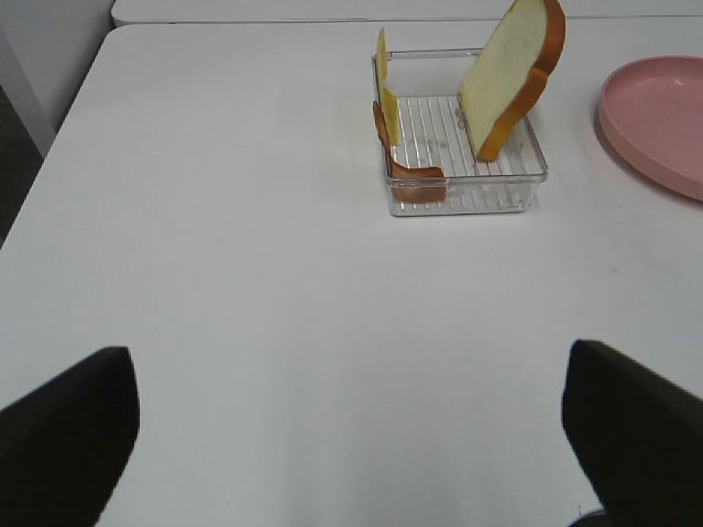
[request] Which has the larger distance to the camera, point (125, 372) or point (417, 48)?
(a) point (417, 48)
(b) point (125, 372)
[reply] (a)
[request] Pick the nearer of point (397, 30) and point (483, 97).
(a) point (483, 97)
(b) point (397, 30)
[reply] (a)
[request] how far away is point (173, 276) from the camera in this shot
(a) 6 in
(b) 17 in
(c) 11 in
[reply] (b)
